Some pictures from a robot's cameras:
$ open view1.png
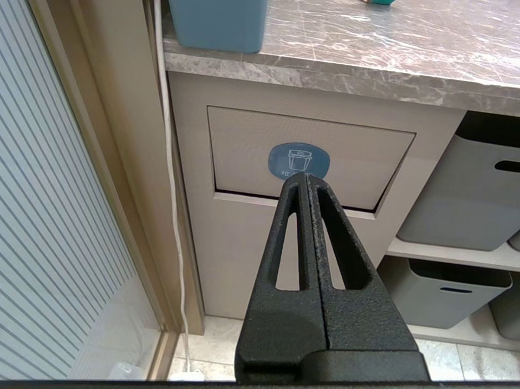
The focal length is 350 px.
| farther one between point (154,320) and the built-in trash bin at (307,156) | point (154,320) |
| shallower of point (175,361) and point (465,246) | point (465,246) |
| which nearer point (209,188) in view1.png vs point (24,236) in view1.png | point (24,236) in view1.png |
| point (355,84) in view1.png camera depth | 42.1 centimeters |
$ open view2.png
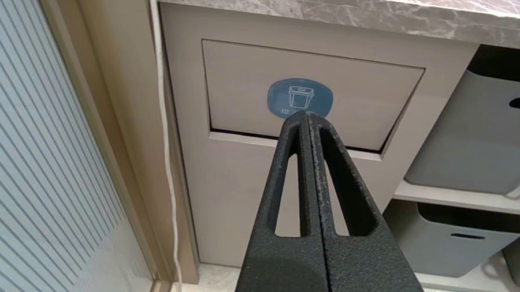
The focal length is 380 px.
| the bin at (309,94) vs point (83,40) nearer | point (83,40) |
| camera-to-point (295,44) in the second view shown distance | 49.6 centimeters |
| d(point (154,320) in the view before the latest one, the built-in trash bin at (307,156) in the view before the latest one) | 61.2 centimeters |
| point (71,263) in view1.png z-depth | 47.6 centimeters |
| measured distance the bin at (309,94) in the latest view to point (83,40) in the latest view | 31.4 centimeters |
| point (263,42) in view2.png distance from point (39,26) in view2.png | 25.4 centimeters |
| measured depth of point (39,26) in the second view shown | 38.9 centimeters |
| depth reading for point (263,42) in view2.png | 49.9 centimeters |
